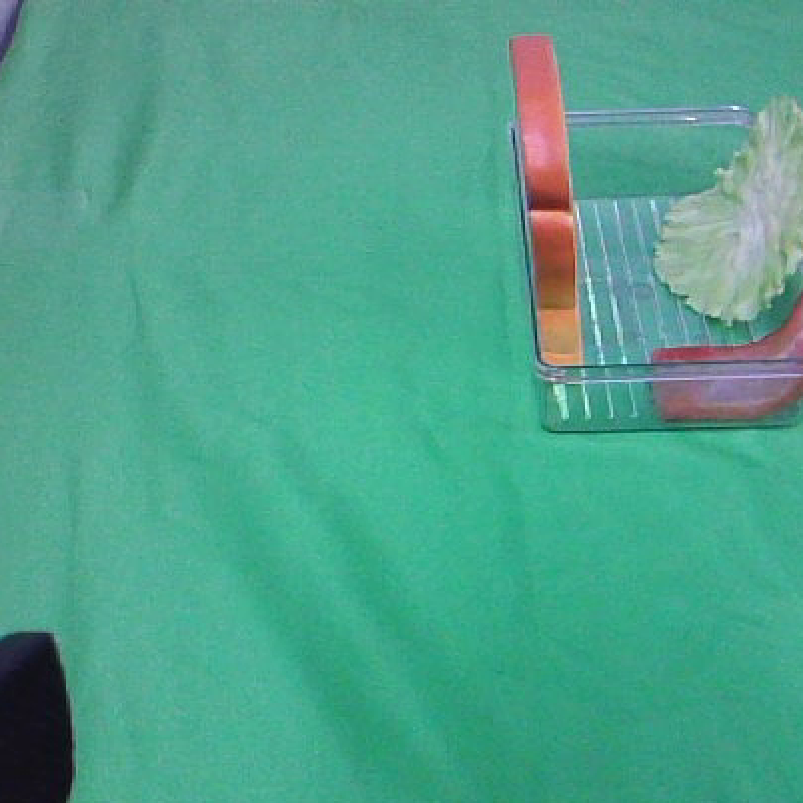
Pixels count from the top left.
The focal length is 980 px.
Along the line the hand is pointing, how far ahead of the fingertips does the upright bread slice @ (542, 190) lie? 12.6 inches
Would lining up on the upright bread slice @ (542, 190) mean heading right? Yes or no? Yes
